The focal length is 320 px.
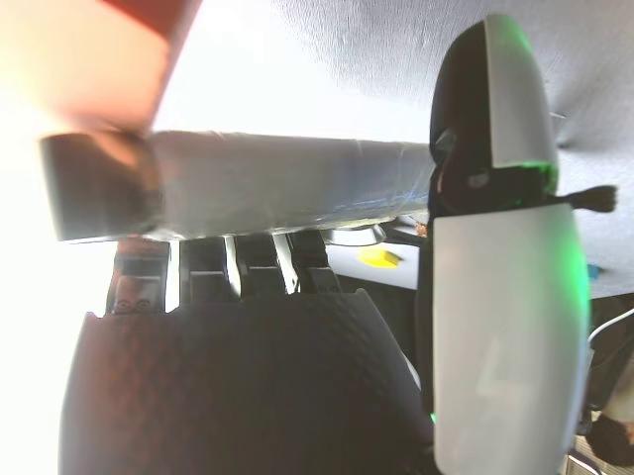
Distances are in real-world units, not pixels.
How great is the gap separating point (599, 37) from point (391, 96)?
9.3cm

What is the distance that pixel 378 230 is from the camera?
366 mm

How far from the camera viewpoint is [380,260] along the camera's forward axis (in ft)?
1.672

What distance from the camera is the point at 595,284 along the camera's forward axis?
1.338 feet

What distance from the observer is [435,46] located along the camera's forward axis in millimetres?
139

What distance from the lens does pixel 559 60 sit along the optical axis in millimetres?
130

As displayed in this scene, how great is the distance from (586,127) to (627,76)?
0.035 m

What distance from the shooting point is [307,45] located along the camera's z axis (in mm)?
154

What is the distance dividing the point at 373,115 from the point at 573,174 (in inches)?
5.50

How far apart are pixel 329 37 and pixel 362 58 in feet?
0.063

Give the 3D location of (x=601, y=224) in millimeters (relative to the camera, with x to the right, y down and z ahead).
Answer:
(240, -26, 255)

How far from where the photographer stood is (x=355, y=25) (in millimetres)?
139

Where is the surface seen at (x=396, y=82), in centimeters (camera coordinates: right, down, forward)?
(4.2, -9.2, 16.6)

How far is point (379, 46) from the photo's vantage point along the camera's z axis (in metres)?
0.147

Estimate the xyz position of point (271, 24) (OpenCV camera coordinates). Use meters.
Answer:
(-0.022, -0.110, 0.147)

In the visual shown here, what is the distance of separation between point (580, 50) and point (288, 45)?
0.131 metres

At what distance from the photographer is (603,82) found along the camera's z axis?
0.134 m

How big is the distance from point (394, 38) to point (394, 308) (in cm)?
71.3
